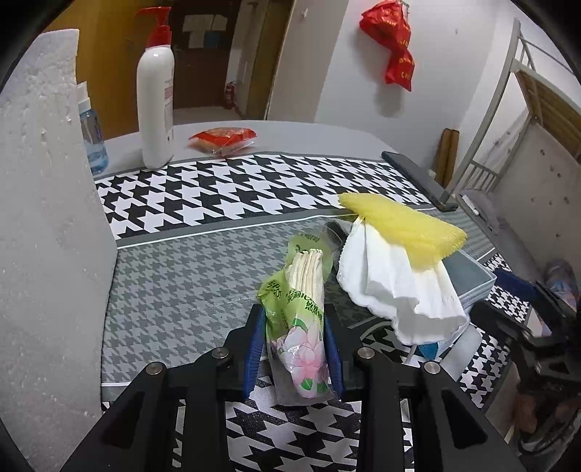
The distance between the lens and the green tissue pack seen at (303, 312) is 10 cm.
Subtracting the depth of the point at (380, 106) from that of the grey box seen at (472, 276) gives -100 cm.
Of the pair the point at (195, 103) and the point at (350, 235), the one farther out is the point at (195, 103).
